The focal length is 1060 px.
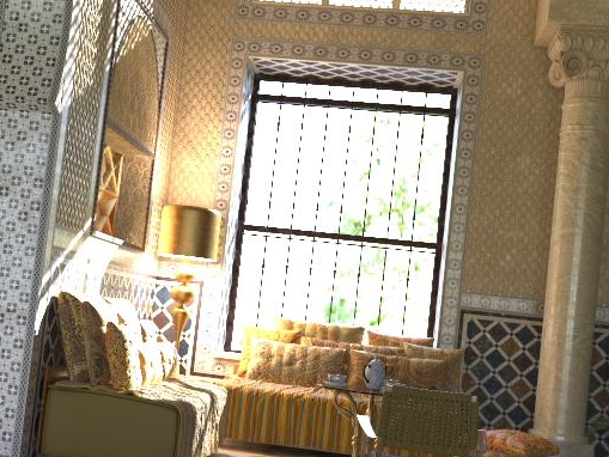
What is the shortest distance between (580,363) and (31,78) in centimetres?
717

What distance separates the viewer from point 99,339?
9.40 metres

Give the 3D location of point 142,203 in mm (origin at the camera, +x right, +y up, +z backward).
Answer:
(-1964, 299, -12760)

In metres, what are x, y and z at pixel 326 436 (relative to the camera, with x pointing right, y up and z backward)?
(0.24, -2.38, -12.21)

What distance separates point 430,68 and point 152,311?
4772mm

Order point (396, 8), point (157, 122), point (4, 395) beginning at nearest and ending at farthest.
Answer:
point (4, 395), point (157, 122), point (396, 8)

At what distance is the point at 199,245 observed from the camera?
12771 mm

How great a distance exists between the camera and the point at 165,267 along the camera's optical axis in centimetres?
1387

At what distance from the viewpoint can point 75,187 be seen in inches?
384

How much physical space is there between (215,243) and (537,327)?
4.14 m

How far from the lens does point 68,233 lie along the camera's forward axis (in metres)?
9.65

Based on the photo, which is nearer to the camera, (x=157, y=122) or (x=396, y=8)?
(x=157, y=122)

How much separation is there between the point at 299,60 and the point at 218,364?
4127 mm

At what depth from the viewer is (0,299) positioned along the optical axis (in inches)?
349

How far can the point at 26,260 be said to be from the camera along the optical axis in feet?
29.2

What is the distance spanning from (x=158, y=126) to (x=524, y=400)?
5.66 metres

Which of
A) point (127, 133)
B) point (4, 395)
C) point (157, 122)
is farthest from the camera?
point (157, 122)

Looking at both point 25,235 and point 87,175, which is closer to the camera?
point 25,235

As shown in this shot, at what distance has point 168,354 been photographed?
36.3ft

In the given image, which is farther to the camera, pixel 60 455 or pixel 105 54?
pixel 105 54

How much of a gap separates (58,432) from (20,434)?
44cm

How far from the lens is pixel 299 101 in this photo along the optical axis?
14941mm

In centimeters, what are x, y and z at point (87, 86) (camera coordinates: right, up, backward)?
(-203, 133, -983)
